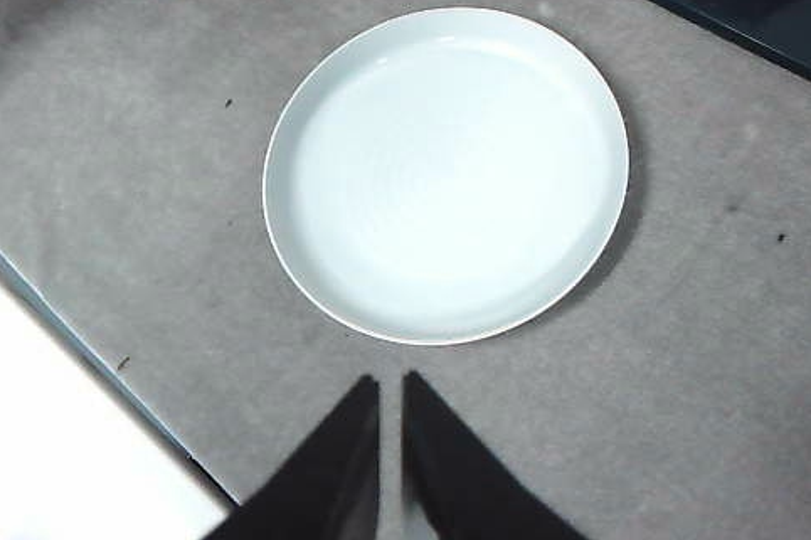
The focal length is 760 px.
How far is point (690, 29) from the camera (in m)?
0.39
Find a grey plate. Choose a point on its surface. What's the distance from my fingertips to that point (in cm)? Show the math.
Where the fingertips would meet: at (393, 398), depth ≈ 12.3 cm
Grey plate: at (340, 270), depth ≈ 38.7 cm
Ahead = object depth - fingertip depth = 38.7 - 12.3 = 26.4 cm
Right of the fingertips ≈ -2.5 cm
Down from the fingertips ≈ -0.2 cm
Total distance = sqrt(ahead^2 + right^2 + down^2) = sqrt(26.4^2 + (-2.5)^2 + (-0.2)^2) = 26.5 cm
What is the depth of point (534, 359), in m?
0.35
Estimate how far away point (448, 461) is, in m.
0.09
